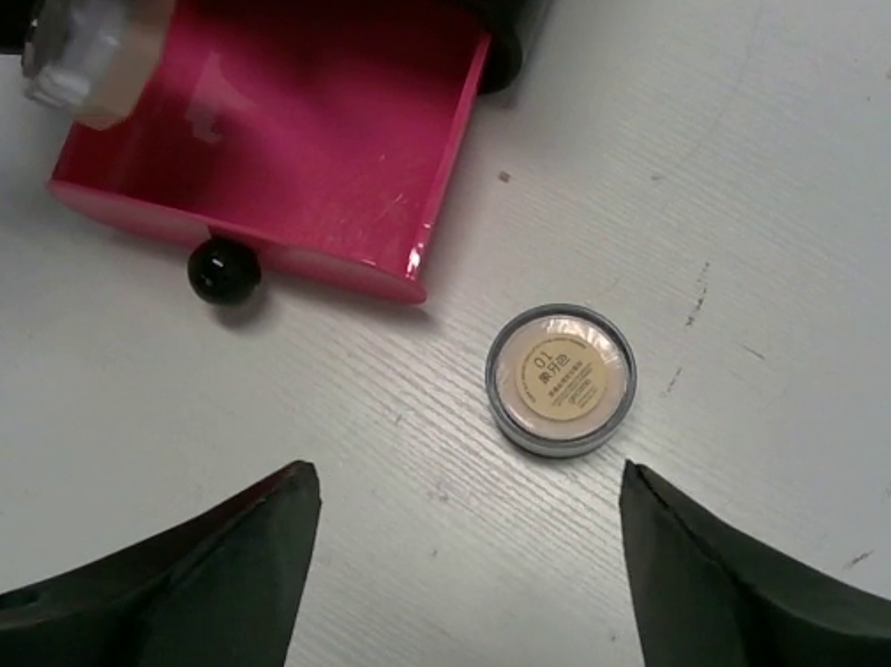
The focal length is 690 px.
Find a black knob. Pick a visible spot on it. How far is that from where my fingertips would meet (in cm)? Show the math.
Where the fingertips would meet: pixel (468, 479), depth ~ 14.9 cm
Black knob: pixel (224, 272), depth ~ 29.3 cm
Ahead = object depth - fingertip depth = 29.3 - 14.9 = 14.4 cm
Right of the fingertips ~ -11.0 cm
Down from the fingertips ~ -7.2 cm
Total distance = sqrt(ahead**2 + right**2 + down**2) = sqrt(14.4**2 + (-11.0)**2 + (-7.2)**2) = 19.5 cm
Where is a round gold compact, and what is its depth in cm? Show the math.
Position in the image: (561, 364)
Edges: (560, 304), (560, 456)
Apparent size = 456 - 304 = 152 px
Real size ~ 6.4 cm
Depth = focal length * real size / apparent size = 690 * 6.4 / 152 = 29.1 cm
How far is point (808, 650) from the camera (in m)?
0.062
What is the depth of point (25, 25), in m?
0.271
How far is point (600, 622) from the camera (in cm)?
28.6
